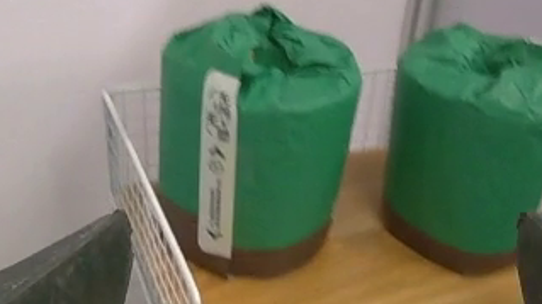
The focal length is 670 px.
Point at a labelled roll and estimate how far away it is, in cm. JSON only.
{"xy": [486, 102], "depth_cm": 35.8}
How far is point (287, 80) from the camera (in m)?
0.349
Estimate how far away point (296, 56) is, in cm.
37.5
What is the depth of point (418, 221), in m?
0.407
